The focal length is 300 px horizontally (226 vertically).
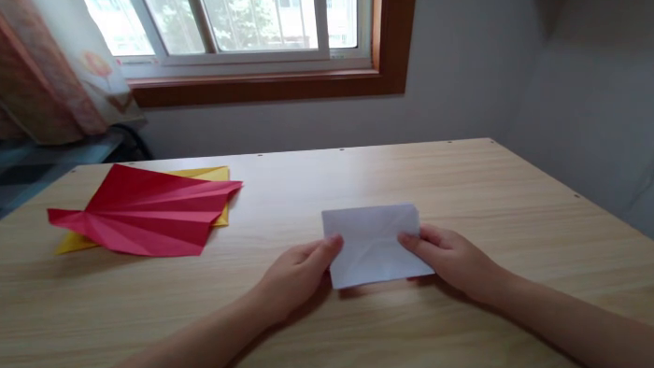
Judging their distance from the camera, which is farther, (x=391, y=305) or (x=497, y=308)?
(x=391, y=305)

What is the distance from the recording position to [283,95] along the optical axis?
1098 millimetres

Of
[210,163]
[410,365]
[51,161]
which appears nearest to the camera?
[410,365]

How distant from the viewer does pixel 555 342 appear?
261 millimetres

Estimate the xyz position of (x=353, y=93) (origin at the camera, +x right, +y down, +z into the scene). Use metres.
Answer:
(0.104, -0.460, 1.105)

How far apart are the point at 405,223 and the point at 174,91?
1021mm

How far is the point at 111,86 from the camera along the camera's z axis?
0.934 metres

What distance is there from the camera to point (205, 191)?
0.512 meters

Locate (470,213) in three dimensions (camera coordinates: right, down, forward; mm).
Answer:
(208, 57, 420)

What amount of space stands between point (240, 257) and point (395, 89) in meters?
0.982

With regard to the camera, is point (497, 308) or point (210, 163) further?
point (210, 163)

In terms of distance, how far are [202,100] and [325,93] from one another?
43.6 cm

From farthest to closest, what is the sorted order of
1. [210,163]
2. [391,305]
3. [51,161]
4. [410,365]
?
[51,161] > [210,163] > [391,305] > [410,365]

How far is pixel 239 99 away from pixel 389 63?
56.7 centimetres

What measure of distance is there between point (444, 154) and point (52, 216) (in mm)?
631

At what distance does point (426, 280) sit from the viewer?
0.337 meters

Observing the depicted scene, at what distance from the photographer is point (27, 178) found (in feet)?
2.590

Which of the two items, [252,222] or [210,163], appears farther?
[210,163]

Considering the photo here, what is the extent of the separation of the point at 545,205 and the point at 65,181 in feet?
2.714

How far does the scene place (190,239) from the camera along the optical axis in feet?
1.389

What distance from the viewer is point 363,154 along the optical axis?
24.31 inches

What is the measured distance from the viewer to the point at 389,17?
2.917 feet

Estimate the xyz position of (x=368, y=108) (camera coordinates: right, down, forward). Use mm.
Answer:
(166, -397, 1145)
